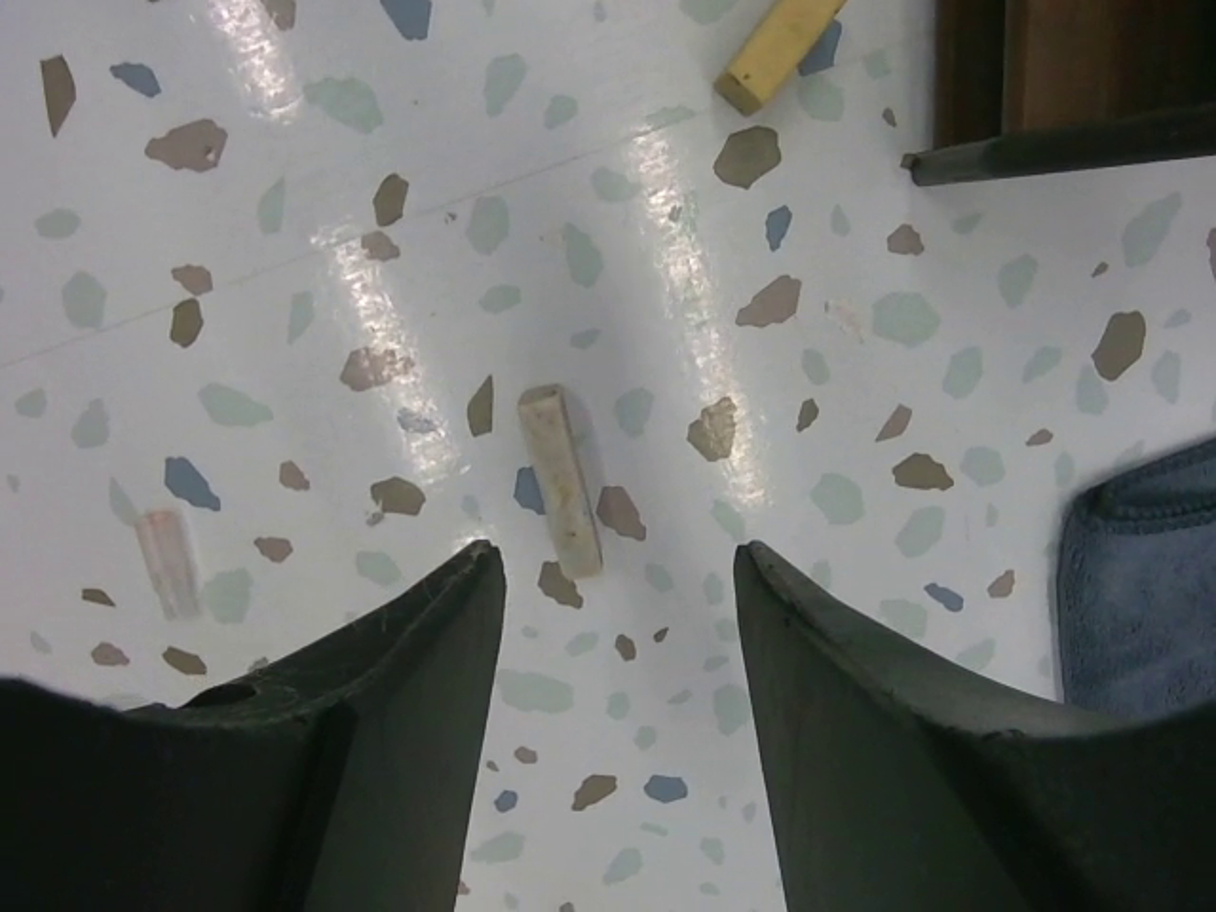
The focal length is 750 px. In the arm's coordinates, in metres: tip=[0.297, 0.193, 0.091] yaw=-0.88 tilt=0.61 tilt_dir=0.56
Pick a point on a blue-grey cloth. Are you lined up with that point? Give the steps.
Blue-grey cloth: pixel (1137, 546)
Going straight down, the gripper lands at: (594, 454)
Error right in the image: about 0.171 m
Error up in the image: about -0.030 m
Image right, in the arm's axes = (cos(yaw), sin(yaw)) = (cos(-0.88), sin(-0.88)) = (0.637, -0.771)
Image up, in the arm's axes = (-sin(yaw), cos(yaw)) = (0.771, 0.637)
Move = error right * image right + error up * image up = 0.171 * (0.637, -0.771) + (-0.030) * (0.771, 0.637) = (0.086, -0.151) m
New position = tip + move = (0.297, 0.193) + (0.086, -0.151) = (0.383, 0.042) m
Distance to move = sqrt(0.086^2 + (-0.151)^2) = 0.174 m
Lined up (within 0.02 m)? 0.174 >= 0.02, so no
